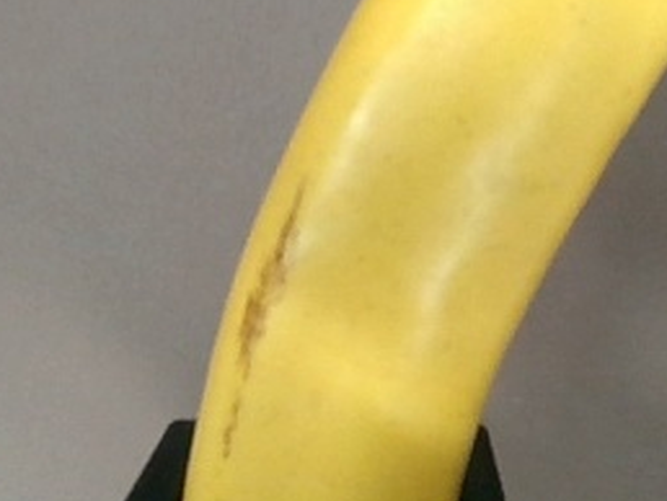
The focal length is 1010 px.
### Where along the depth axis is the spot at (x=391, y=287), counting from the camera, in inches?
4.3in

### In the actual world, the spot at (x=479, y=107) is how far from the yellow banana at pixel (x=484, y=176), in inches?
0.3in

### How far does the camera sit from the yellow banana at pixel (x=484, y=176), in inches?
4.1in

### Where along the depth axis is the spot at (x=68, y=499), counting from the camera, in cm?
26.9cm

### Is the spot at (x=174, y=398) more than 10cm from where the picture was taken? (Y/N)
Y

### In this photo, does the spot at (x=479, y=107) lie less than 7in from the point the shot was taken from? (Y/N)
Y

